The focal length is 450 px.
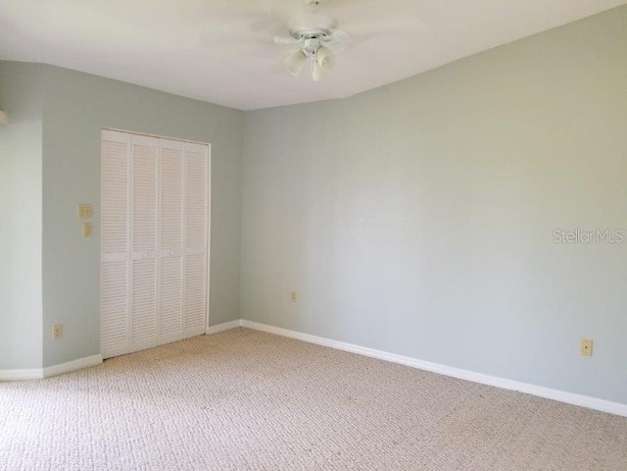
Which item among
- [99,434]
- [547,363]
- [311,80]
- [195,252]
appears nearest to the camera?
[99,434]

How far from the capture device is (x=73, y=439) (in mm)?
2521

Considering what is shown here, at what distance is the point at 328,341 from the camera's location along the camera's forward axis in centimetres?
434

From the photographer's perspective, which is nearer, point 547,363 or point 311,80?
point 547,363

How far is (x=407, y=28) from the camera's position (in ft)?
9.23

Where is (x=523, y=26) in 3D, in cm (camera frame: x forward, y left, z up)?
(296, -139, 138)

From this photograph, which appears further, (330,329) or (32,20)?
(330,329)

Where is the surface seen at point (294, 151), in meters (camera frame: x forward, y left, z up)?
(4.56, 0.19, 0.85)

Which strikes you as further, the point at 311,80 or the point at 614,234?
the point at 311,80

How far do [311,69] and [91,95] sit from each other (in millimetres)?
1788

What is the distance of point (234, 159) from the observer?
15.9ft

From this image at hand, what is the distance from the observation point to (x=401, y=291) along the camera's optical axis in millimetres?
3857

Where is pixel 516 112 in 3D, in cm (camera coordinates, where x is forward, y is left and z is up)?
(324, -147, 89)

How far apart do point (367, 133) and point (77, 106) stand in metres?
2.40

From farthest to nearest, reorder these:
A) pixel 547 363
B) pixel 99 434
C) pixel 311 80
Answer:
pixel 311 80, pixel 547 363, pixel 99 434

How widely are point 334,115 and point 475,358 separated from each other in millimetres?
2468

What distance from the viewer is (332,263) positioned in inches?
170

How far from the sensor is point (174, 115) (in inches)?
166

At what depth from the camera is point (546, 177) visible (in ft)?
10.3

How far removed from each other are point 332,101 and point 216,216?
1.67 meters

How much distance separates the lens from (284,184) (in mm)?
4641

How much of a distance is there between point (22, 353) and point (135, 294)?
37.8 inches

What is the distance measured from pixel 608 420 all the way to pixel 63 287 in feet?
13.0
